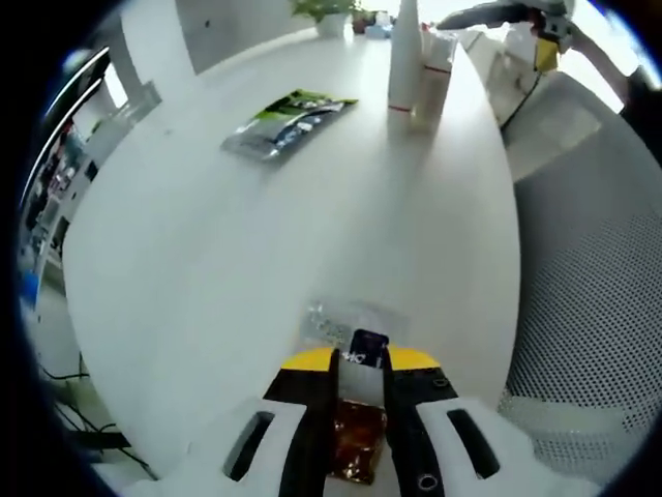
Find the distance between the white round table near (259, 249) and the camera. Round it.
Around 6 inches
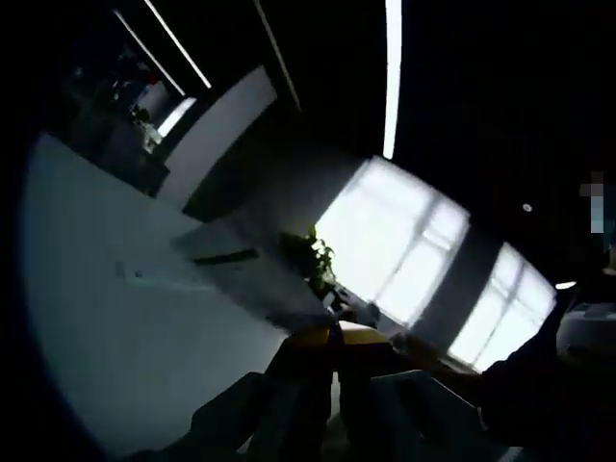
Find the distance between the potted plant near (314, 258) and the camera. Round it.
Around 42 inches
